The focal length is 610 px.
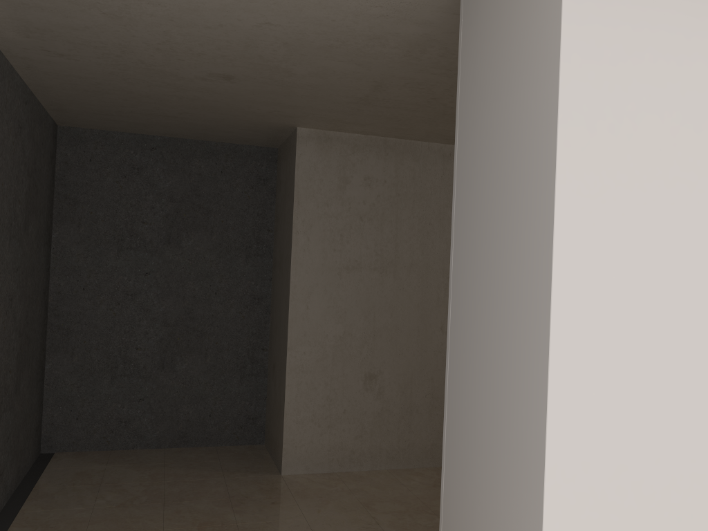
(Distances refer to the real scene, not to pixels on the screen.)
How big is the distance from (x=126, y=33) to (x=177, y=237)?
2.34 metres

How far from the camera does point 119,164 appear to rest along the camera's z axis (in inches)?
190

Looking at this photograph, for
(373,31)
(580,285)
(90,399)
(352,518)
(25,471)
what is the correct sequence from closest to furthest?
1. (580,285)
2. (373,31)
3. (352,518)
4. (25,471)
5. (90,399)

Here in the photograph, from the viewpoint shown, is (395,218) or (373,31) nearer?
(373,31)

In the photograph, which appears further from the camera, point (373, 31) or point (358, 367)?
point (358, 367)

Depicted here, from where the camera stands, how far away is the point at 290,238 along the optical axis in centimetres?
448

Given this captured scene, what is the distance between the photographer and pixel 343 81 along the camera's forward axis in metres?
3.35

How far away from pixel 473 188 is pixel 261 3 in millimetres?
1164

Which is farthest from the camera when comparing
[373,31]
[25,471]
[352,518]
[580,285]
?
[25,471]

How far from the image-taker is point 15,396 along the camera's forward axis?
148 inches

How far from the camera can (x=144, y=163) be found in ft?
16.0

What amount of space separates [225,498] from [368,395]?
125 cm

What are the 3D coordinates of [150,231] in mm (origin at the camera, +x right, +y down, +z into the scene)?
(-1622, -267, 4883)

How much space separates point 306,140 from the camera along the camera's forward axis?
444 centimetres

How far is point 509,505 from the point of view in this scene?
1.72 m

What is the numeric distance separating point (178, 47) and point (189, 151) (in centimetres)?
210

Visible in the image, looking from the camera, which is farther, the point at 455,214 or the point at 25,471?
the point at 25,471

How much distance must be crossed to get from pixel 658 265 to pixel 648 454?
513 mm

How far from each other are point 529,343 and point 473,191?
577 millimetres

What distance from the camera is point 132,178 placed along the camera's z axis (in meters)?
4.85

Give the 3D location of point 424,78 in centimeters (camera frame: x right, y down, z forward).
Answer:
(37, -99, 323)

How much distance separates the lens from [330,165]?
449 centimetres

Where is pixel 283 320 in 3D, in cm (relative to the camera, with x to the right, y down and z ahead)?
(-53, 41, 460)
